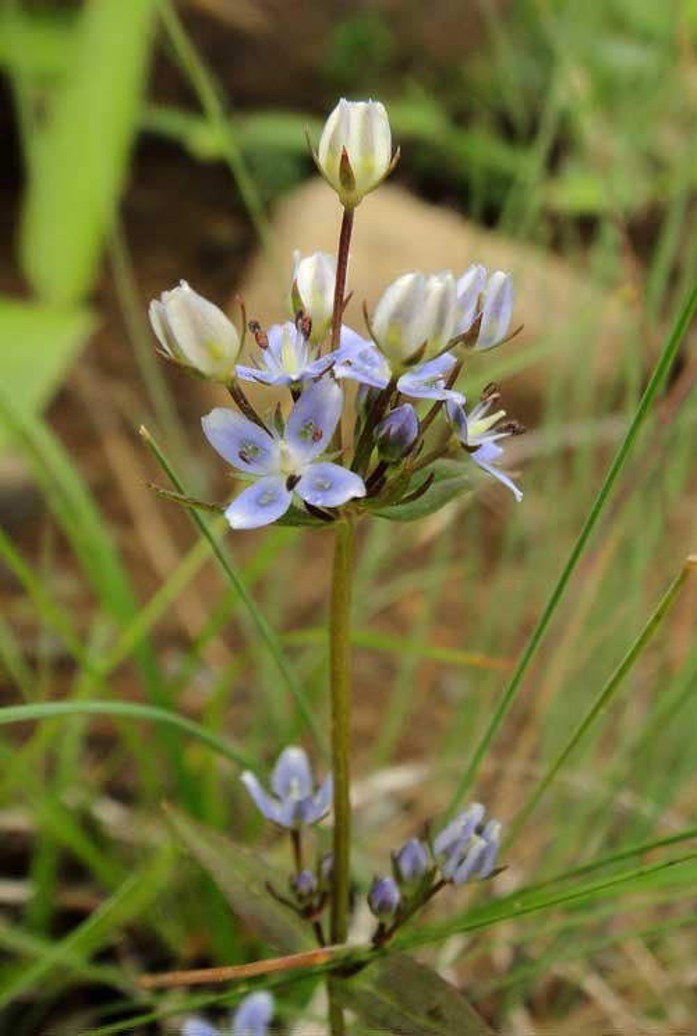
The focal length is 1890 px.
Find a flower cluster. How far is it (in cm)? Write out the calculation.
Location: (342, 356)
Edges: (296, 523), (384, 109)
Size in the image = √((384 − 296)² + (523 − 109)²) = 423 px
Actual size ≈ 4.2 cm
Depth = focal length × actual size / size in the image = 1890 × 4.2 / 423 = 18.8 cm
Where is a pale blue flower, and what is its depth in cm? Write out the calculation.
Location: (285, 458)
Edges: (225, 512), (331, 439)
Size in the image = √((331 − 225)² + (512 − 439)²) = 129 px
Actual size ≈ 1.3 cm
Depth = focal length × actual size / size in the image = 1890 × 1.3 / 129 = 19.0 cm
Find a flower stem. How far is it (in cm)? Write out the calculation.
Location: (340, 276)
Edges: (332, 352), (347, 209)
Size in the image = √((347 − 332)² + (352 − 209)²) = 144 px
Actual size ≈ 1.4 cm
Depth = focal length × actual size / size in the image = 1890 × 1.4 / 144 = 18.4 cm
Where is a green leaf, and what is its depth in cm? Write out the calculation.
Location: (243, 884)
Edges: (169, 805), (304, 948)
Size in the image = √((304 − 169)² + (948 − 805)²) = 197 px
Actual size ≈ 2.3 cm
Depth = focal length × actual size / size in the image = 1890 × 2.3 / 197 = 22.1 cm
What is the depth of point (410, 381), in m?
0.187
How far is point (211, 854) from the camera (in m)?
0.216
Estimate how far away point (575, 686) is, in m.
0.309
